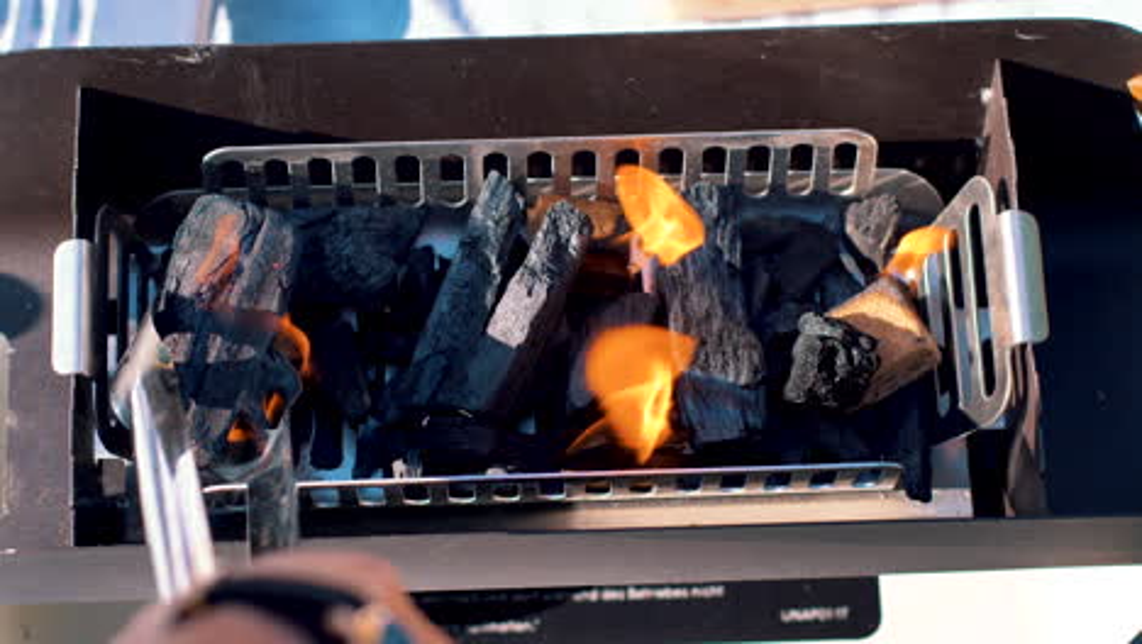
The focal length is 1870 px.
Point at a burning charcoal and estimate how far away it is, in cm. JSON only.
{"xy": [230, 315], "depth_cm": 57.9}
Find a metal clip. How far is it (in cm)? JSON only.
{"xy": [74, 308], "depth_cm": 56.5}
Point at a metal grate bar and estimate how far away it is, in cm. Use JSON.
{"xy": [613, 486], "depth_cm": 59.2}
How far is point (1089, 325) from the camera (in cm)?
61.2
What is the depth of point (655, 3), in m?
0.74
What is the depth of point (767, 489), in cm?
59.3
